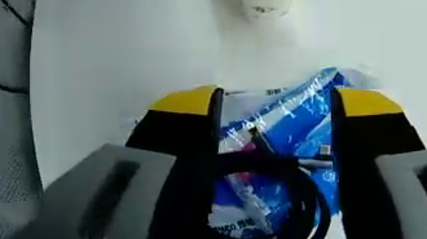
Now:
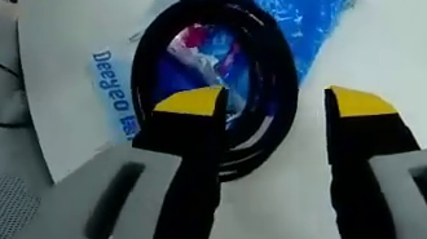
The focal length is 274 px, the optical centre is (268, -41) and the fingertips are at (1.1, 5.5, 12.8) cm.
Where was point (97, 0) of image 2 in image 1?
[141, 34]
